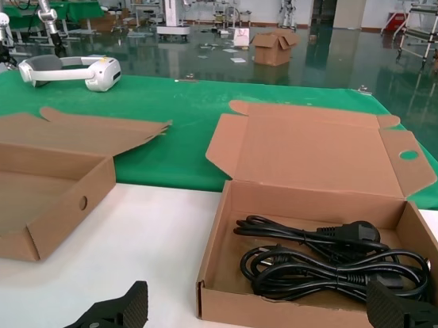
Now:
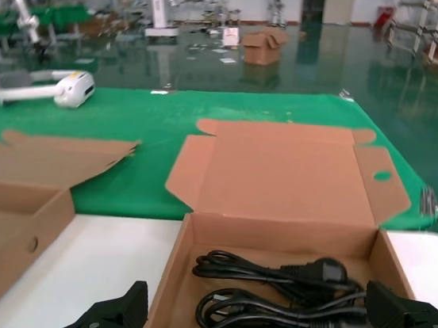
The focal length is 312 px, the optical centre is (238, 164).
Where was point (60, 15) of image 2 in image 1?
[74, 10]
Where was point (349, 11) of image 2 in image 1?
[360, 16]
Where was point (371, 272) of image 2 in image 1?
[399, 241]
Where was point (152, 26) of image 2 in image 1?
[164, 24]
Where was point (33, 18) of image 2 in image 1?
[51, 11]
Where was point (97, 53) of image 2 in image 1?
[108, 49]
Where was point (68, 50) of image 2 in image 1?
[80, 45]
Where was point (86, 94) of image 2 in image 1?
[114, 79]
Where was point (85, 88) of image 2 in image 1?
[113, 73]
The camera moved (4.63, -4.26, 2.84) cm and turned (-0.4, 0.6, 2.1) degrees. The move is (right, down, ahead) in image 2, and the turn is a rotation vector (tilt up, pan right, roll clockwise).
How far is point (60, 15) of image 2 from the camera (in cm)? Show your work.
In image 1: (74, 10)
Lens distortion: small
With the camera's turn undone = (74, 10) rotated by (0.4, -0.6, -2.1) degrees = (64, 13)
Shift in x = 64 − 60 = 4 px, too small to triangulate
Estimated depth ≈ 528.3 cm
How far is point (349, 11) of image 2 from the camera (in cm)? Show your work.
In image 1: (360, 16)
Lens distortion: small
With the camera's turn undone = (360, 16) rotated by (0.4, -0.6, -2.1) degrees = (351, 10)
Shift in x = 351 − 349 = 2 px, too small to triangulate
Estimated depth ≈ 591.6 cm
